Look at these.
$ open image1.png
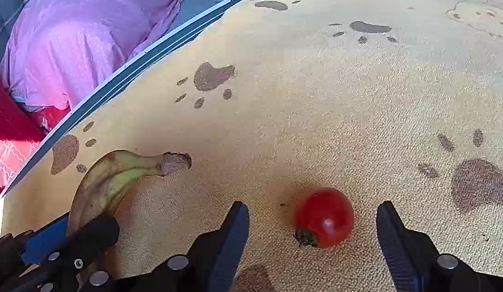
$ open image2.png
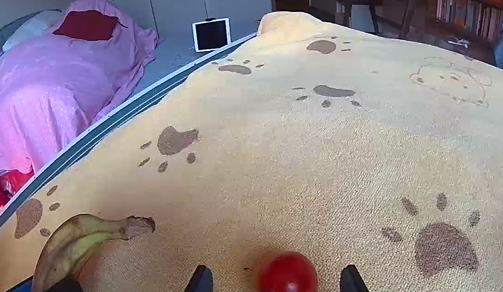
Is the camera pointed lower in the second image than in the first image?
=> No.
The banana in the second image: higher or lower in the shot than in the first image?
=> Lower.
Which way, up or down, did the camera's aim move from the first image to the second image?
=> Up.
